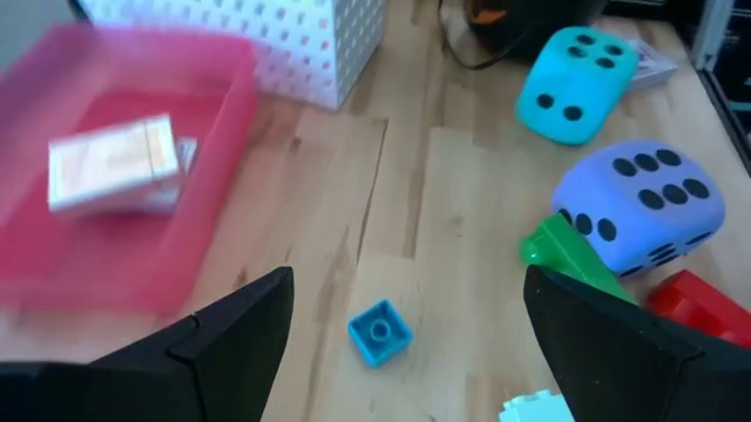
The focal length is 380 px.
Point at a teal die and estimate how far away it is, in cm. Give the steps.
Pixel: (584, 66)
Edge pixels: (534, 64), (615, 104)
Apparent span = sqrt((615 - 534)^2 + (104 - 64)^2) = 90 px
Real span ≈ 7.9 cm
Depth = focal length * real span / apparent span = 380 * 7.9 / 90 = 33.4 cm
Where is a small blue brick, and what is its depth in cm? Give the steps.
Pixel: (379, 329)
Edge pixels: (357, 347), (401, 319)
Apparent span = sqrt((401 - 357)^2 + (347 - 319)^2) = 52 px
Real span ≈ 3.5 cm
Depth = focal length * real span / apparent span = 380 * 3.5 / 52 = 25.6 cm
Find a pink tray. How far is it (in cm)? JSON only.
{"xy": [100, 77], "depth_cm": 38.6}
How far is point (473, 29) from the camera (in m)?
0.457
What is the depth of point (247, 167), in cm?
34.8
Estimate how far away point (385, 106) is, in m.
0.403
